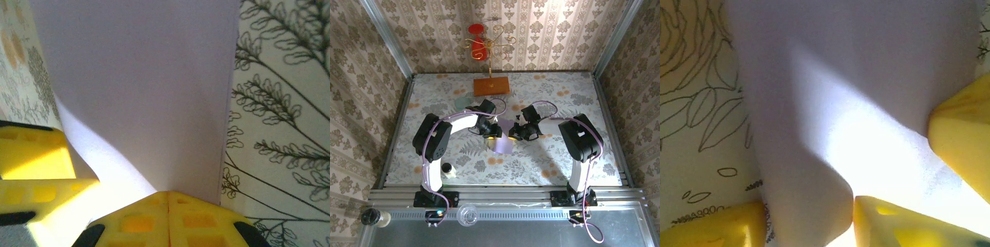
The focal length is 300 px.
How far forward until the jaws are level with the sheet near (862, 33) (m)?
0.017 meters or so.
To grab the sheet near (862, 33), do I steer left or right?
Right, no doubt.
